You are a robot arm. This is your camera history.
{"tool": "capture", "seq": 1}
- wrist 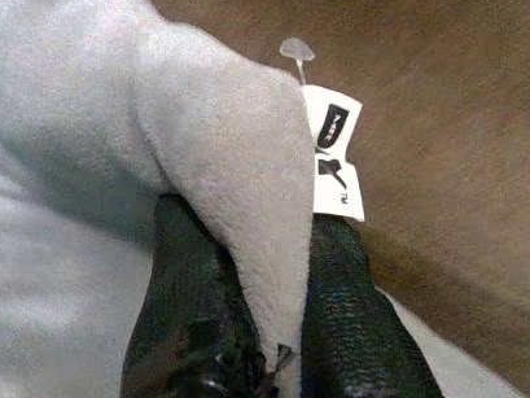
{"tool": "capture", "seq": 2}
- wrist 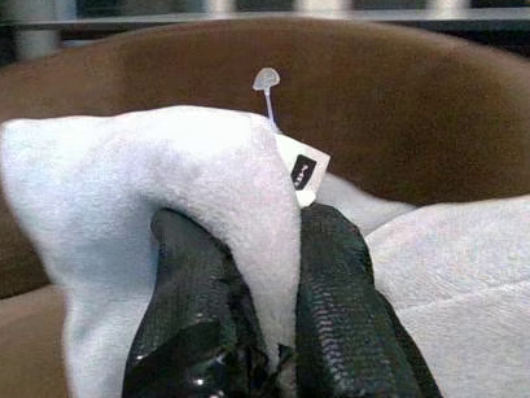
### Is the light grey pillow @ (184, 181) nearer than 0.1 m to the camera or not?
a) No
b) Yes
b) Yes

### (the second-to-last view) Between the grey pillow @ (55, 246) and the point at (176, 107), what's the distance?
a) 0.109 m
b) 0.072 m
b) 0.072 m

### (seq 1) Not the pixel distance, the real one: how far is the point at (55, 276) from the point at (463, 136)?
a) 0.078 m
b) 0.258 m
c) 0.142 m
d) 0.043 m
c) 0.142 m

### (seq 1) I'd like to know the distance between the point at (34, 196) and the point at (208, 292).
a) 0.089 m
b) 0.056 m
a) 0.089 m

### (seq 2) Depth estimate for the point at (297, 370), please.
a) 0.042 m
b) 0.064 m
b) 0.064 m

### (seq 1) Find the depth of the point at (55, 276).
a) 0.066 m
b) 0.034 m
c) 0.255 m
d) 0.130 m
d) 0.130 m

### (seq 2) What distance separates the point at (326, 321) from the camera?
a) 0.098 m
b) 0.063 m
b) 0.063 m

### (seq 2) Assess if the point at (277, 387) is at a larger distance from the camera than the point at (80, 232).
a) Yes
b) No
b) No

